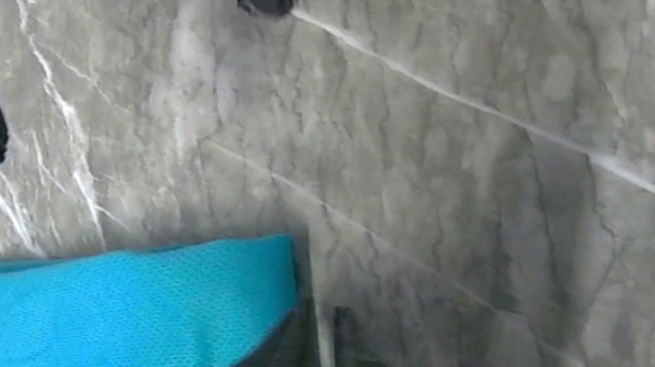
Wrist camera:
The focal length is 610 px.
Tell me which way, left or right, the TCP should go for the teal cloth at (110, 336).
Left
